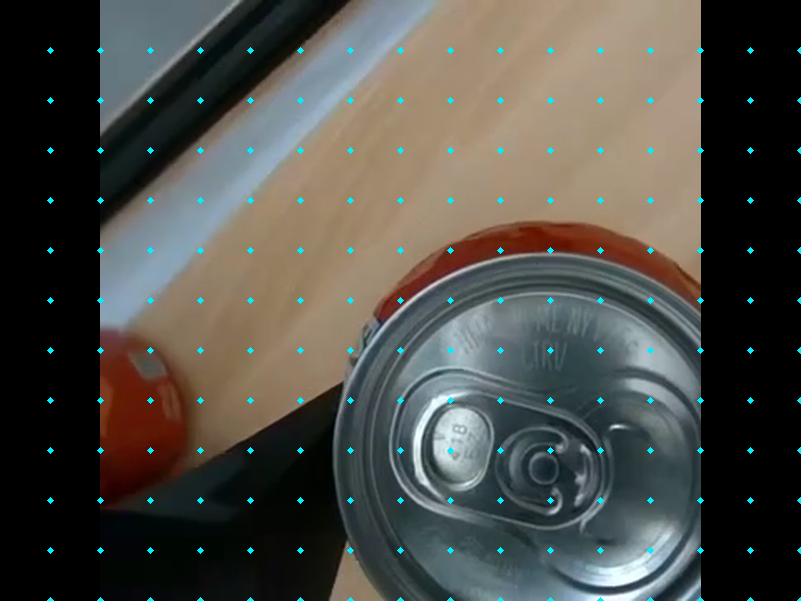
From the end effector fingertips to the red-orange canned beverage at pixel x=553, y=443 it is 35 millimeters.
